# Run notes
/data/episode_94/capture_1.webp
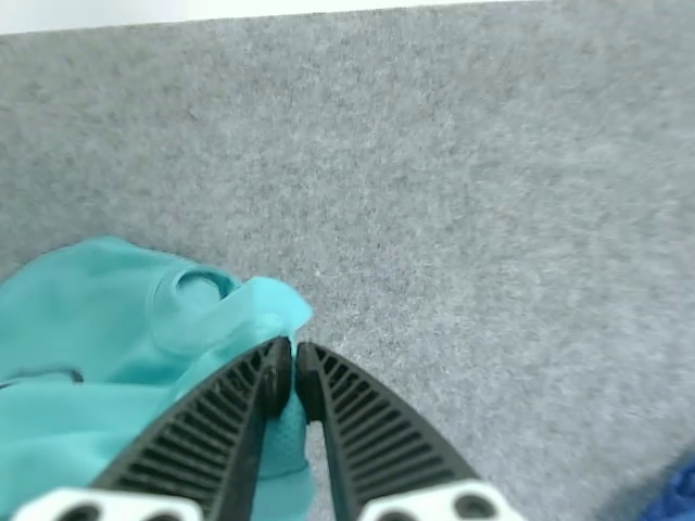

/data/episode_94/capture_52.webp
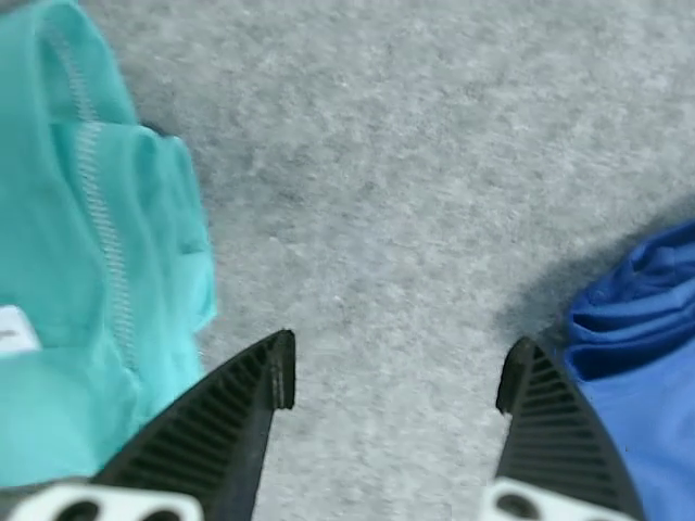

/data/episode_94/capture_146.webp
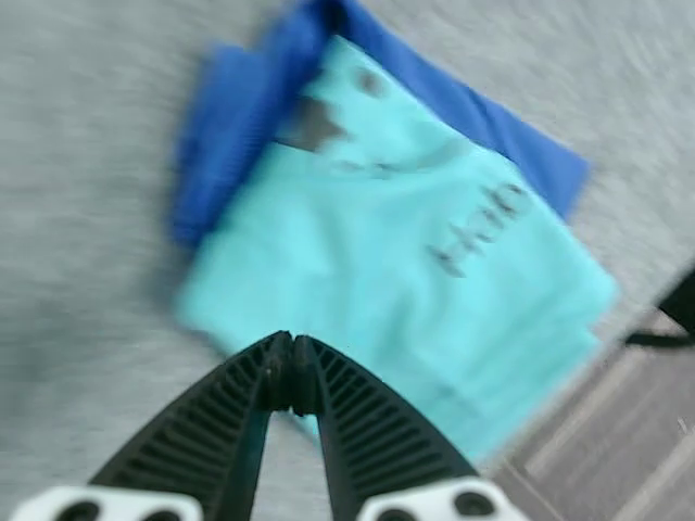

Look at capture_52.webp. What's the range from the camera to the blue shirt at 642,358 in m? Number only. 0.185
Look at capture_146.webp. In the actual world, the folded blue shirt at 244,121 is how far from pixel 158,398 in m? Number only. 0.138
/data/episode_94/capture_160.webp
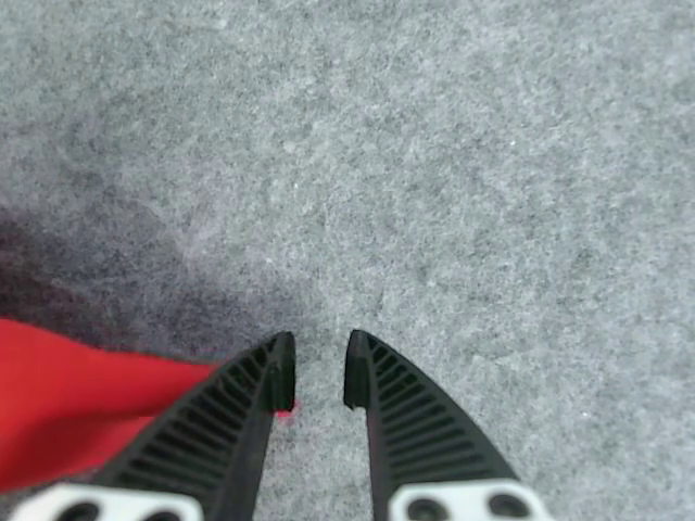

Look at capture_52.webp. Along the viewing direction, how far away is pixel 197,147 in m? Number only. 0.189
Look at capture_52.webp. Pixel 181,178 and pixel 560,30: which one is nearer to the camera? pixel 181,178
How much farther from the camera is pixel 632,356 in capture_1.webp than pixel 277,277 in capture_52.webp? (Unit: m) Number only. 0.114
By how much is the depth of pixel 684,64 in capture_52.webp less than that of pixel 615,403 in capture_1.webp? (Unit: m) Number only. 0.095
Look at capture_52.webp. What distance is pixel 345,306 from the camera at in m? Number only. 0.203
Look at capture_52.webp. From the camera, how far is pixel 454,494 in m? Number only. 0.219
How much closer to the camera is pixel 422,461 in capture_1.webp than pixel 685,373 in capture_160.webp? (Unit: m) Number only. 0.058
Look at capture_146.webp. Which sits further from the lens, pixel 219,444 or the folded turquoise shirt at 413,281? folded turquoise shirt at 413,281
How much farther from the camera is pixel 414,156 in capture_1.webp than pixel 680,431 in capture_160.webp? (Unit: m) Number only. 0.226
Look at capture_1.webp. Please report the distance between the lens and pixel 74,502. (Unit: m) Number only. 0.070
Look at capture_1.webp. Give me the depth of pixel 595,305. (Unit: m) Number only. 0.325
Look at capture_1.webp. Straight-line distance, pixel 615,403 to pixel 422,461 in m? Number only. 0.273
